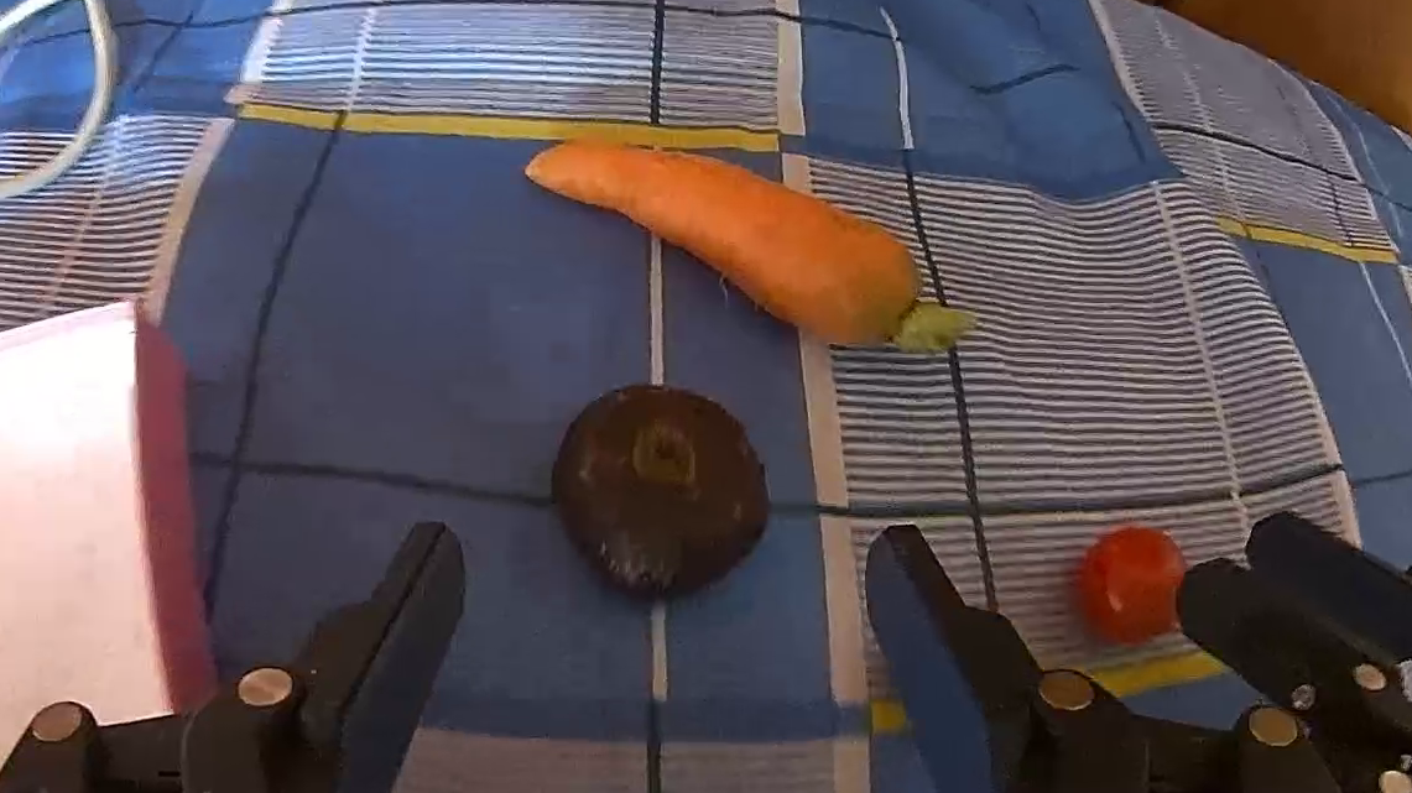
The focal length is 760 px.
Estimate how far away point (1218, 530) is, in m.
0.167
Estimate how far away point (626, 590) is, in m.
0.146
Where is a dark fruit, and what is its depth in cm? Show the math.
Pixel: (657, 479)
Edges: (588, 407), (732, 566)
Size in the image = √((732 - 588)² + (566 - 407)²) = 215 px
Actual size ≈ 4.2 cm
Depth = focal length · actual size / size in the image = 760 · 4.2 / 215 = 14.8 cm
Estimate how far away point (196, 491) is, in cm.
14.2
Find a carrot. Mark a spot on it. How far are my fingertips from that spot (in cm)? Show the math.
Where the fingertips would meet: at (660, 531), depth ≈ 13.1 cm
Carrot: at (823, 267), depth ≈ 17.2 cm
Forward = object depth - fingertip depth = 17.2 - 13.1 = 4.1 cm
Right of the fingertips ≈ 3.7 cm
Down from the fingertips ≈ -5.0 cm
Distance = √(forward² + right² + down²) = √(4.1² + 3.7² + (-5.0)²) = 7.4 cm
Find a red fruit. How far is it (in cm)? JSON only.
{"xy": [1132, 568], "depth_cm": 14.1}
